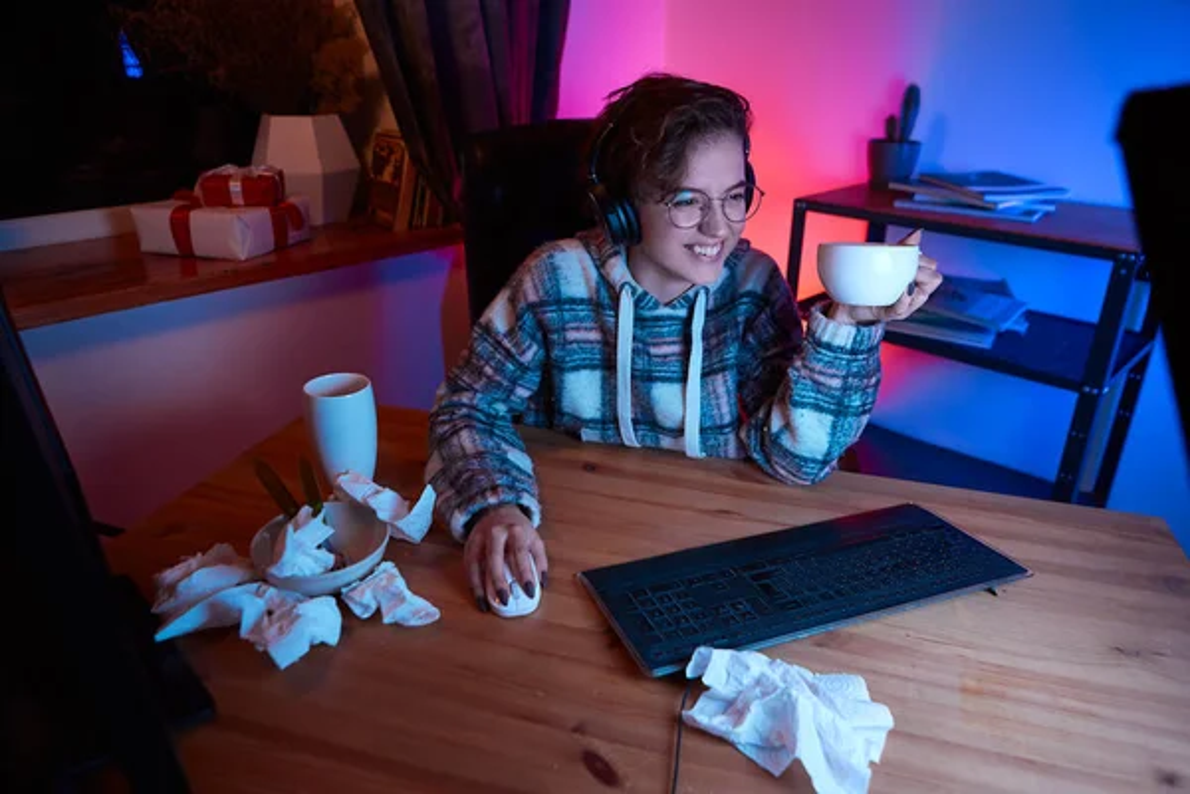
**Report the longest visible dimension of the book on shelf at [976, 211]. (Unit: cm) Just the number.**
27.5

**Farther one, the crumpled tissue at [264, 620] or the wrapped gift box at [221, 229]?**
wrapped gift box

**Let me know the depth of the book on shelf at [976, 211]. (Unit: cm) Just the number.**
190.1

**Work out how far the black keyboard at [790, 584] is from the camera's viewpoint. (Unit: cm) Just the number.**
105.5

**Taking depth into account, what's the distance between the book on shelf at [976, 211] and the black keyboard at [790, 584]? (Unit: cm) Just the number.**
109.6

